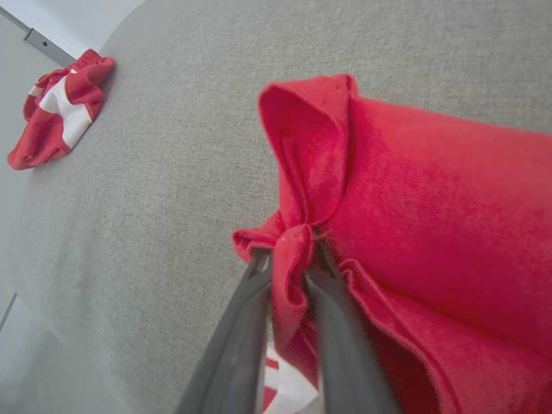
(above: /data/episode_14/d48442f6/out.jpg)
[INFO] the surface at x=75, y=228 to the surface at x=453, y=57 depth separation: 15.0 cm
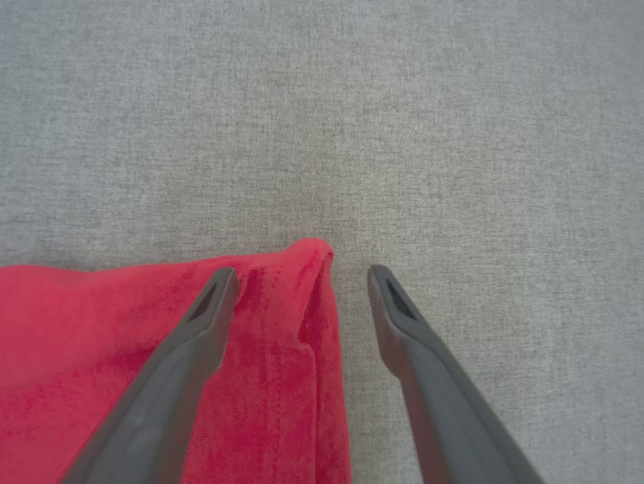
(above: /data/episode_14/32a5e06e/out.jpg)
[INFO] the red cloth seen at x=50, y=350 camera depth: 9.8 cm
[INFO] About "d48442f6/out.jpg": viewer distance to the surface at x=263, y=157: 16.6 cm
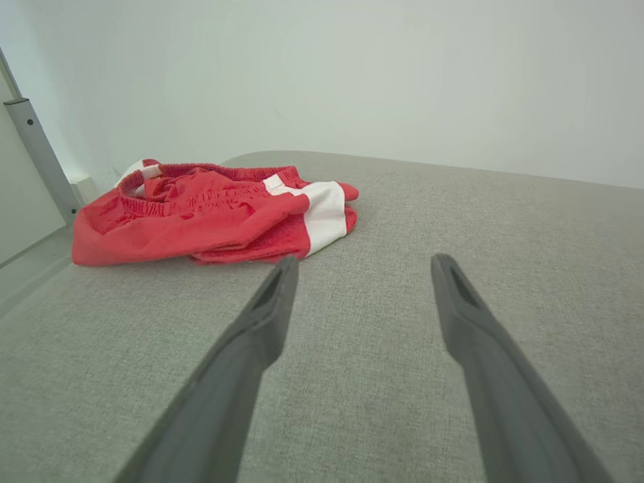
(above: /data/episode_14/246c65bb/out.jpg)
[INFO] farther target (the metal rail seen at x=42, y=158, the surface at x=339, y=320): The metal rail seen at x=42, y=158
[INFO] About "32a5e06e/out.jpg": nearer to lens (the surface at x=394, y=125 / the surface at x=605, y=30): The surface at x=394, y=125
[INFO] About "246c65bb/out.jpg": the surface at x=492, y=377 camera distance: 6.3 cm
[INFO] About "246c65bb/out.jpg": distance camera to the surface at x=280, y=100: 64.9 cm
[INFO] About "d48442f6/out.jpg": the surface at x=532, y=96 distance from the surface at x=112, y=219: 27.4 cm
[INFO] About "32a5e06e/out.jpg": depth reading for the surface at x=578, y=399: 12.6 cm
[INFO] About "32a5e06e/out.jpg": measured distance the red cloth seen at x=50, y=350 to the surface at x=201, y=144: 8.5 cm
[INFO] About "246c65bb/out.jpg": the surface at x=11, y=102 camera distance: 74.1 cm
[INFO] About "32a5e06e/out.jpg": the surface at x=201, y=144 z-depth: 12.4 cm
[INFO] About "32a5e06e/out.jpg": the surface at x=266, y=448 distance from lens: 10.4 cm
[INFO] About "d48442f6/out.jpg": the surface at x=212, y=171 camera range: 18.7 cm
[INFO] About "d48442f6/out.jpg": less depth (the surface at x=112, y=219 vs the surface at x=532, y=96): The surface at x=532, y=96
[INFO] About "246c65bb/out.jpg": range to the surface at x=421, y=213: 31.3 cm
